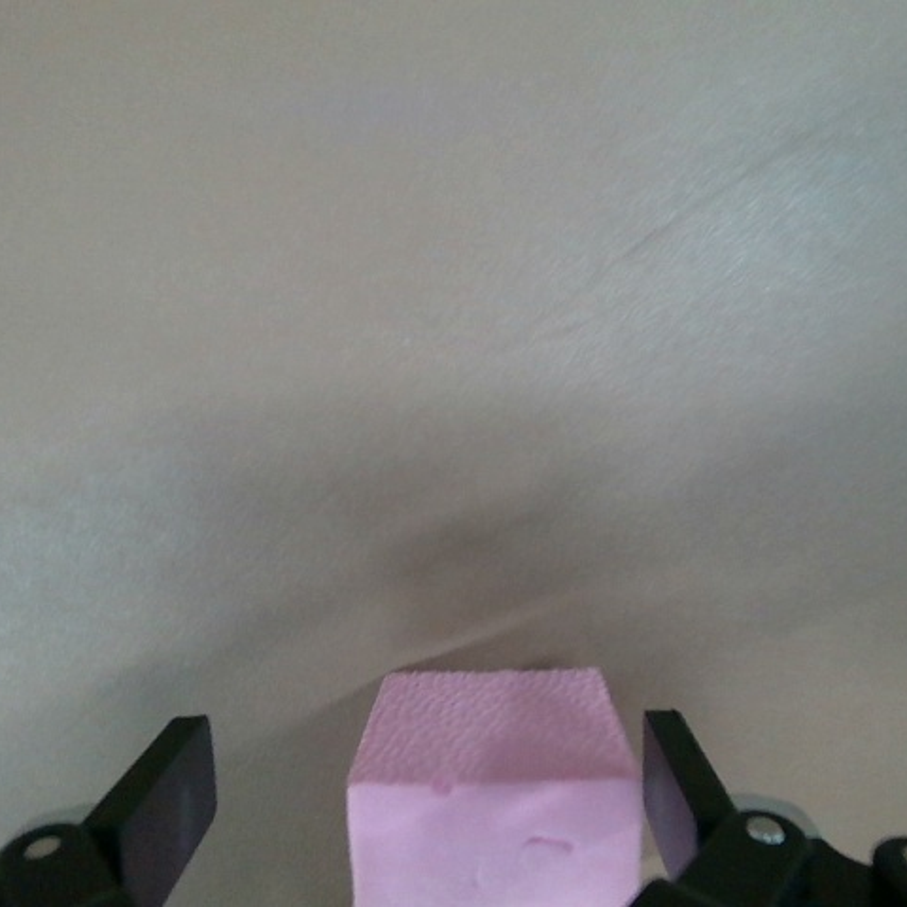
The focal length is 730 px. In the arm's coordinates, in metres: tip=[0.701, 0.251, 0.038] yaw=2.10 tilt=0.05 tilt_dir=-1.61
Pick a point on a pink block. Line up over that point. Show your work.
Pink block: pixel (494, 792)
Where the gripper would land: (430, 722)
Error right in the picture ≈ 0.015 m
Error up in the picture ≈ -0.006 m
Picture right, in the arm's axes = (cos(yaw), sin(yaw)) = (cos(2.10), sin(2.10)) = (-0.505, 0.863)
Picture up, in the arm's axes = (-sin(yaw), cos(yaw)) = (-0.863, -0.505)
Move = error right × picture right + error up × picture up = 0.015 × (-0.505, 0.863) + (-0.006) × (-0.863, -0.505) = (-0.002, 0.016) m
New position = tip + move = (0.701, 0.251) + (-0.002, 0.016) = (0.699, 0.267) m
Distance to move = √((-0.002)² + 0.016²) = 0.016 m
Lined up before moving (within 0.02 m)? 0.016 < 0.02, so yes
